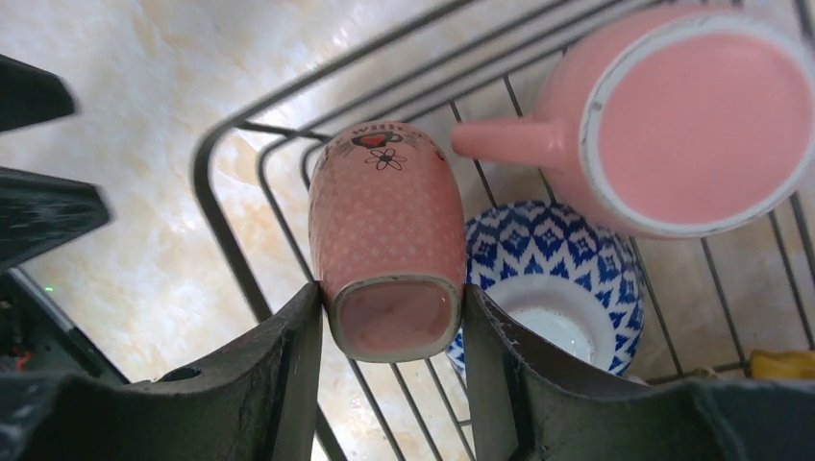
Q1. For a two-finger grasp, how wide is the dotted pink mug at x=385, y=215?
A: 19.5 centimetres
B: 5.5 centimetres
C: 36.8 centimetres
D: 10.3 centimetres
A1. B: 5.5 centimetres

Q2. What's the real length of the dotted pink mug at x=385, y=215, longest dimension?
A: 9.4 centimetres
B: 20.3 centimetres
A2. A: 9.4 centimetres

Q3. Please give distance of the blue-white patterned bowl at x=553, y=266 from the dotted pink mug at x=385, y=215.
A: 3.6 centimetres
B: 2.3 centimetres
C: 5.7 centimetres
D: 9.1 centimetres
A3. D: 9.1 centimetres

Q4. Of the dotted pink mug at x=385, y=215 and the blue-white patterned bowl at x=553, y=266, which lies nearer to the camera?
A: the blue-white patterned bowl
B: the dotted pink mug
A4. B: the dotted pink mug

